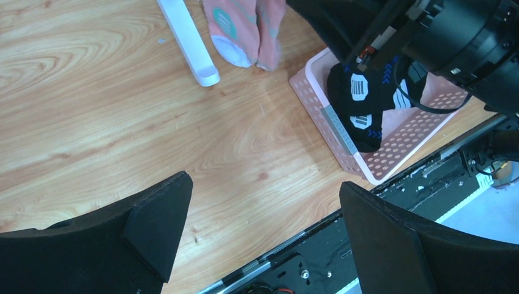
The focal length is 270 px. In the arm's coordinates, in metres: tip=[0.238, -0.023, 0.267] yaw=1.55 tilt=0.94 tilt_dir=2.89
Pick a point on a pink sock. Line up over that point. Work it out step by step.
Pink sock: pixel (229, 13)
Spot straight below the gripper: (213, 165)
Offset right in the image ≈ 0.006 m
Offset up in the image ≈ 0.188 m
Image right, in the arm's axes = (cos(yaw), sin(yaw)) = (cos(1.55), sin(1.55)) = (0.021, 1.000)
Image up, in the arm's axes = (-sin(yaw), cos(yaw)) = (-1.000, 0.021)
Move = offset right * image right + offset up * image up = 0.006 * (0.021, 1.000) + 0.188 * (-1.000, 0.021) = (-0.188, 0.010) m
New position = tip + move = (0.238, -0.023) + (-0.188, 0.010) = (0.050, -0.013) m
Distance to move = sqrt((-0.188)^2 + 0.010^2) = 0.188 m
Lined up already (within 0.02 m)? 0.188 >= 0.02, so no
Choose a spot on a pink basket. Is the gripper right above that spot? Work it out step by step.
Pink basket: pixel (411, 125)
Spot straight below the gripper: (213, 165)
Offset right in the image ≈ 0.346 m
Offset up in the image ≈ 0.075 m
Image right, in the arm's axes = (cos(yaw), sin(yaw)) = (cos(1.55), sin(1.55)) = (0.021, 1.000)
Image up, in the arm's axes = (-sin(yaw), cos(yaw)) = (-1.000, 0.021)
Move = offset right * image right + offset up * image up = 0.346 * (0.021, 1.000) + 0.075 * (-1.000, 0.021) = (-0.068, 0.348) m
New position = tip + move = (0.238, -0.023) + (-0.068, 0.348) = (0.170, 0.325) m
Distance to move = sqrt((-0.068)^2 + 0.348^2) = 0.355 m
Lined up (within 0.02 m)? 0.355 >= 0.02, so no
